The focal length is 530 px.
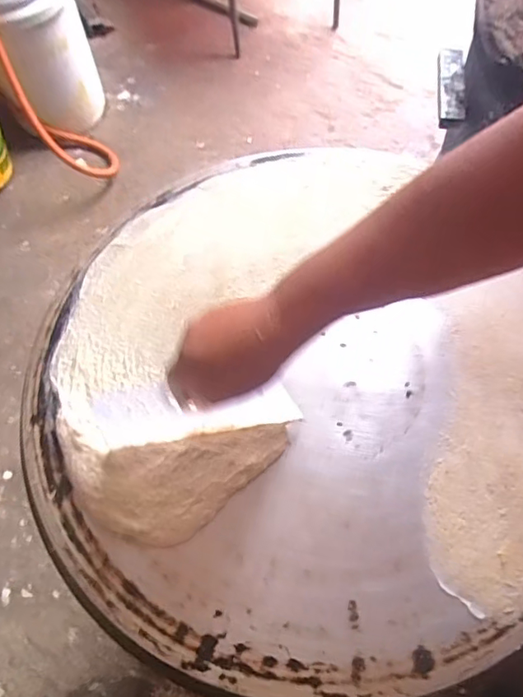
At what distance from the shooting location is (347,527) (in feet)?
1.532

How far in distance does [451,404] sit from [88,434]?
1.188 ft

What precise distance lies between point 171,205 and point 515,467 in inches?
19.23

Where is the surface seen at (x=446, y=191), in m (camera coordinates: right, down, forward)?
(0.107, -0.084, 0.318)

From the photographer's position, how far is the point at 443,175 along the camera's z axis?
0.322 meters

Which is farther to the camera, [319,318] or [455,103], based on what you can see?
[455,103]

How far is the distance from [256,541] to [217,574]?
0.047m

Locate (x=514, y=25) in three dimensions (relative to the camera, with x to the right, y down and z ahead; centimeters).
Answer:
(38.1, -45.7, 87.2)

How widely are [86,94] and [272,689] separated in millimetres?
1714

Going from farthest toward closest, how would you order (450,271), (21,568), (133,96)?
(133,96) → (21,568) → (450,271)

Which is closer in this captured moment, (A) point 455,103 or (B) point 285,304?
(B) point 285,304

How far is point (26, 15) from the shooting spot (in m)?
1.507

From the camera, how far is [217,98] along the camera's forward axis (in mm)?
1854

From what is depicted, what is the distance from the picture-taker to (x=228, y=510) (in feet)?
1.590

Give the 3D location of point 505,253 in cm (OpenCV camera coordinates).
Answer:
(15.1, -5.4, 33.1)

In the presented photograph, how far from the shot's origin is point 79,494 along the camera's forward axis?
50.6 cm

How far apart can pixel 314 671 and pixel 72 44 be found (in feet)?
5.516

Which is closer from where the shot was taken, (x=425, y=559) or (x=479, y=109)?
(x=425, y=559)

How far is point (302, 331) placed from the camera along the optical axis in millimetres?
360

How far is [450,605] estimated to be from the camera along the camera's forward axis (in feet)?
1.415

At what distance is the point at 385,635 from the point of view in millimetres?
423

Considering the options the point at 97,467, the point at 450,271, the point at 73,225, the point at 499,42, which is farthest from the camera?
the point at 73,225

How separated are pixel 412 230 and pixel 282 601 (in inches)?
12.95
